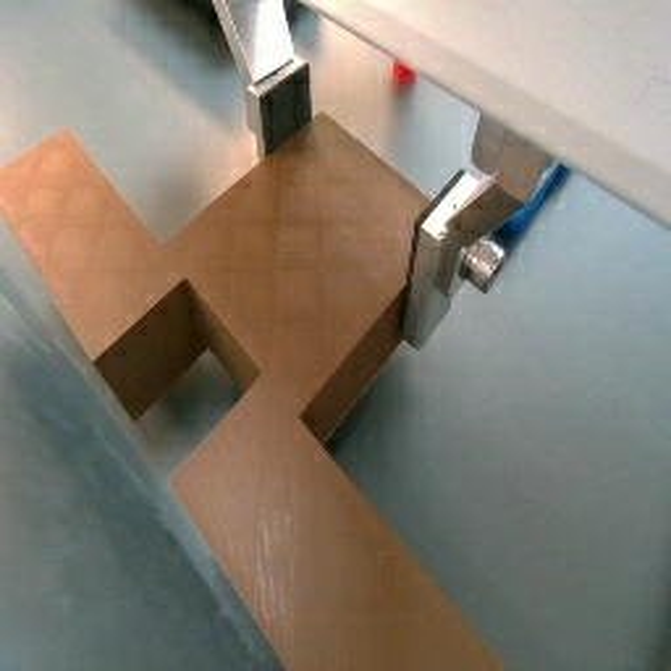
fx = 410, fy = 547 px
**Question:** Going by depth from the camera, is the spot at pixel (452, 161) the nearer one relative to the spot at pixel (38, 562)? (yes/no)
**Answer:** No

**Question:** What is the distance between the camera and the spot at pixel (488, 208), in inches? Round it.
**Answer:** Looks like 4 inches.

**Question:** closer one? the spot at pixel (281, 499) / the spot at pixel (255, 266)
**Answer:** That would be the spot at pixel (281, 499).

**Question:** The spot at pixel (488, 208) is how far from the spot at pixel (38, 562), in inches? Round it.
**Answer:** My estimate is 5 inches.

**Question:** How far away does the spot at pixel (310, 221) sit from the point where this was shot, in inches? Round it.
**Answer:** Its depth is about 6 inches.

